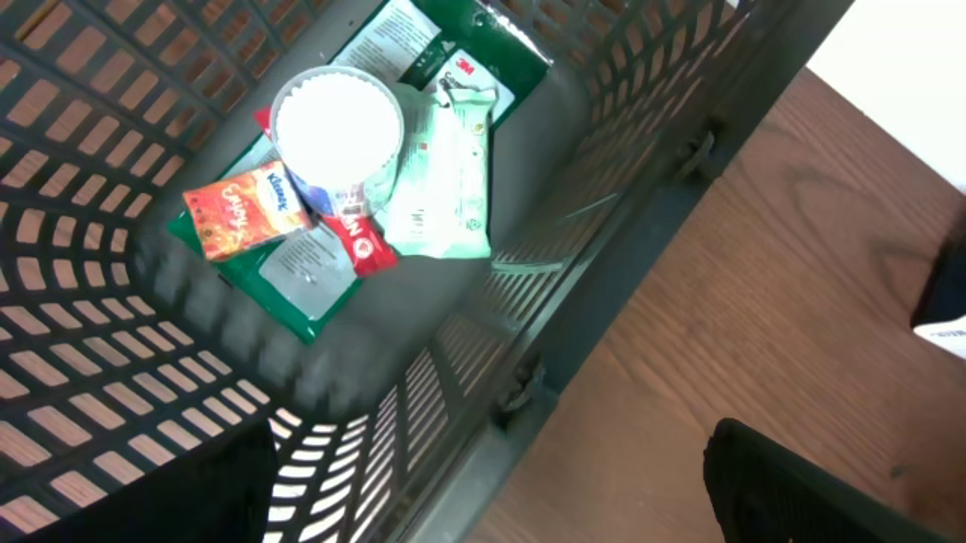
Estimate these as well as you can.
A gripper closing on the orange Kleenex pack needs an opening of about 52 mm.
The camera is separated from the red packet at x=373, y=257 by 376 mm.
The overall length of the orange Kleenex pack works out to 73 mm.
